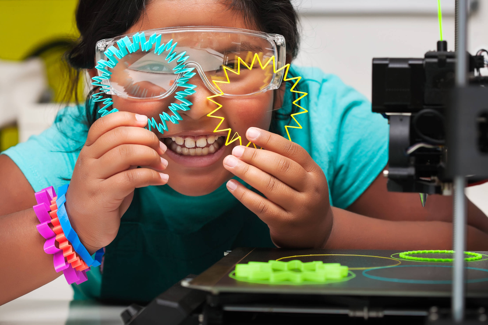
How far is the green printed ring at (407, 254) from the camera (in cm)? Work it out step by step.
Edge pixels: (399, 255), (482, 255)
True span ≈ 6.2 cm
Span in the image = 482 − 399 = 83 px
Focal length ≈ 1120 px
Depth = focal length × true span / span in the image = 1120 × 6.2 / 83 = 83.7 cm
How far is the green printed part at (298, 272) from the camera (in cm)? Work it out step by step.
Edge pixels: (234, 271), (348, 271)
True span ≈ 7.8 cm
Span in the image = 348 − 234 = 114 px
Depth = focal length × true span / span in the image = 1120 × 7.8 / 114 = 76.6 cm
